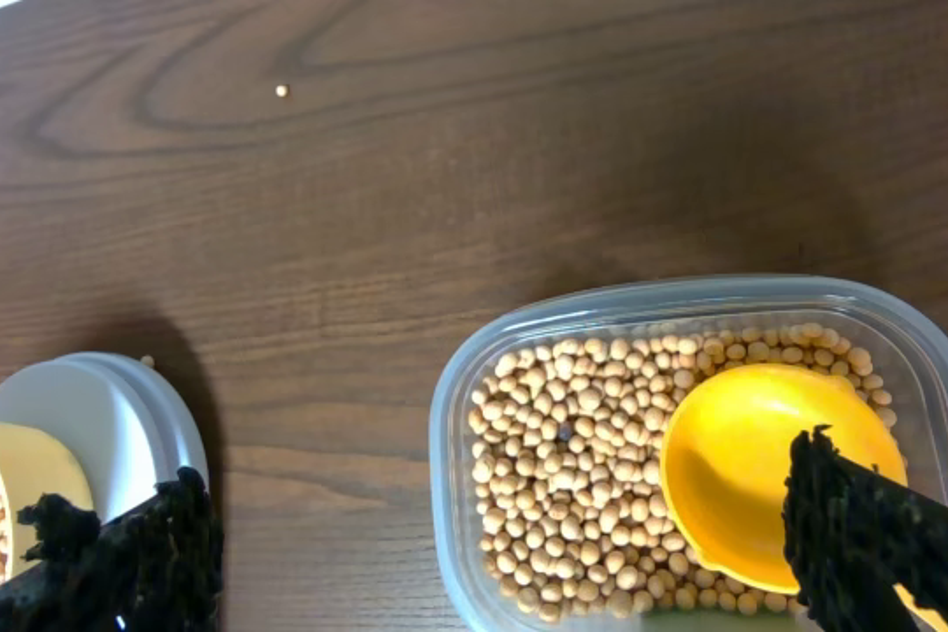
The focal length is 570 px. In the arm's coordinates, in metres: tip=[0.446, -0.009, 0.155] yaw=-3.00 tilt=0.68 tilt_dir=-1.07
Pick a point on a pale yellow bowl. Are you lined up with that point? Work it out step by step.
Pale yellow bowl: pixel (35, 462)
Spot straight below the gripper: (571, 474)
Offset right in the image ≈ -0.230 m
Offset up in the image ≈ -0.003 m
Image right, in the arm's axes = (cos(yaw), sin(yaw)) = (cos(-3.00), sin(-3.00)) = (-0.990, -0.141)
Image up, in the arm's axes = (-sin(yaw), cos(yaw)) = (0.141, -0.990)
Move = offset right × image right + offset up × image up = -0.230 × (-0.990, -0.141) + (-0.003) × (0.141, -0.990) = (0.227, 0.035) m
New position = tip + move = (0.446, -0.009) + (0.227, 0.035) = (0.673, 0.026) m
Length of the move = √(0.227² + 0.035²) = 0.230 m
Lined up (within 0.02 m)? 0.230 ≥ 0.02, so no
